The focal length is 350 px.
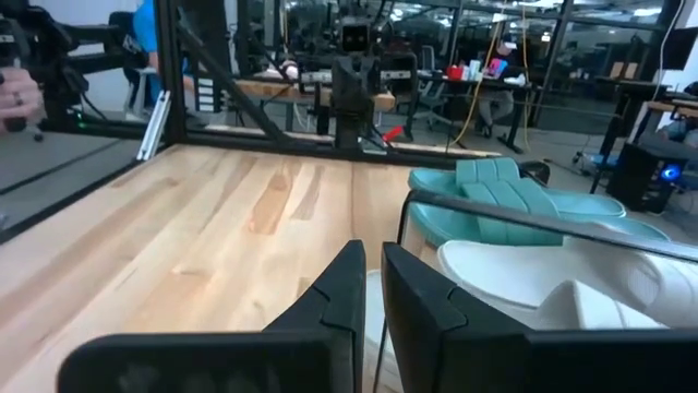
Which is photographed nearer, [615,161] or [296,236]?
[296,236]

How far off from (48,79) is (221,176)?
0.440 m

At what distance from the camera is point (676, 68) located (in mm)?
3239

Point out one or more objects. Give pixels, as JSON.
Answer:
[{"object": "skewed grey slide", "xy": [545, 286]}]

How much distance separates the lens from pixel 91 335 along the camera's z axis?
0.923 ft

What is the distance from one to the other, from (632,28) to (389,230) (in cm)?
494.3

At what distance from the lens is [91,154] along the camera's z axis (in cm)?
64.6

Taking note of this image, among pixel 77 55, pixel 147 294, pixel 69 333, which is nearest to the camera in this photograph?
pixel 69 333

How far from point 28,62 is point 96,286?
0.613 metres

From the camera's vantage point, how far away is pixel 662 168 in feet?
9.410

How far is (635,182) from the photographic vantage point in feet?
9.932

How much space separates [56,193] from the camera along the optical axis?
1.614 feet

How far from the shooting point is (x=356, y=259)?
3.55 inches

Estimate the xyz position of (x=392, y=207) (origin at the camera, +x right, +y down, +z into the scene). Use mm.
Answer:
(71, 24, 566)

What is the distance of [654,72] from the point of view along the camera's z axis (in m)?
3.472

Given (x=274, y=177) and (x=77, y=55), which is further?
(x=77, y=55)

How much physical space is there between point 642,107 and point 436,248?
422.2 centimetres

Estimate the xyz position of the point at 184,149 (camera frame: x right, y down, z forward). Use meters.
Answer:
(-0.331, -0.089, 0.723)
